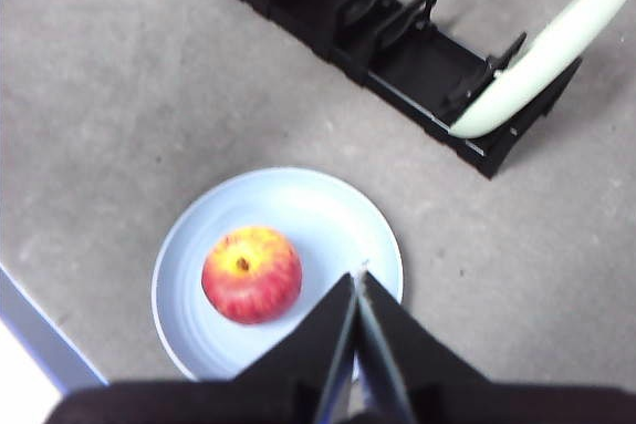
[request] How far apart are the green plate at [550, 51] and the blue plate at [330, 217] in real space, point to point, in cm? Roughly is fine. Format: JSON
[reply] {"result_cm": 23}
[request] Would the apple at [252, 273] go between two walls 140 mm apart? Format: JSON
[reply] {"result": true}
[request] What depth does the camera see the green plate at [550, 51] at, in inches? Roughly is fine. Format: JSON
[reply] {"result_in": 14}
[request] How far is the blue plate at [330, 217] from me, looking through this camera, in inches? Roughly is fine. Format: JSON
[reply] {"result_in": 18}
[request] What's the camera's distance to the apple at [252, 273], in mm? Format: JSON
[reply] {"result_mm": 356}
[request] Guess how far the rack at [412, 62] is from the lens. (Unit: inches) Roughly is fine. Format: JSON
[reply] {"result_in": 22}
